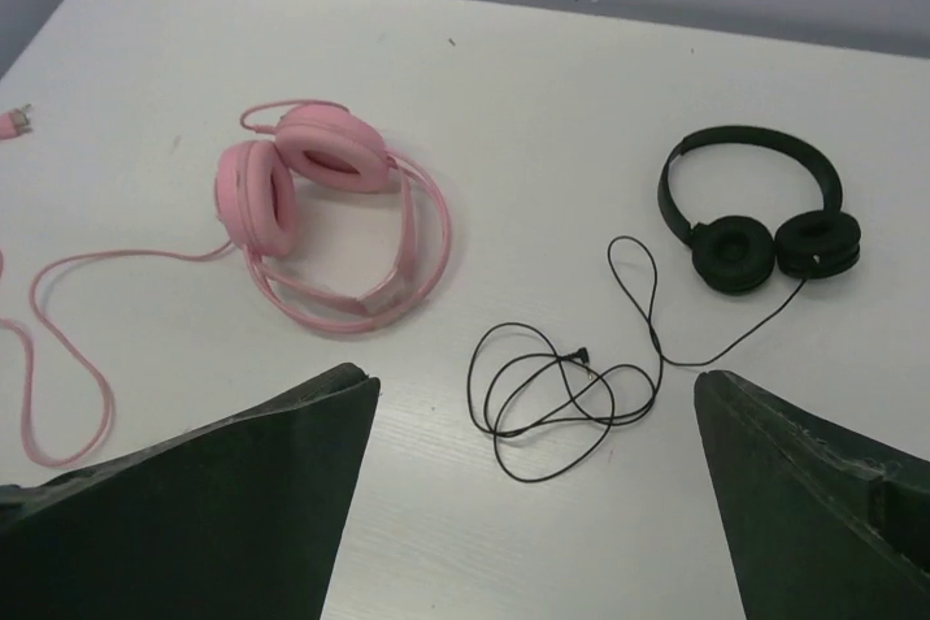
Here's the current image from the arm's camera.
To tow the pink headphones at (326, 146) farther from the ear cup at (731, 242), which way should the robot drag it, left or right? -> left
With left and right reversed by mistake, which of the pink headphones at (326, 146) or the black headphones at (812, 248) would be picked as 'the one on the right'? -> the pink headphones
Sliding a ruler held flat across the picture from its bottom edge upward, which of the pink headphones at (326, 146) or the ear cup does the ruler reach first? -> the ear cup
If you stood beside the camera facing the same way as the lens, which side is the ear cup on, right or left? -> right
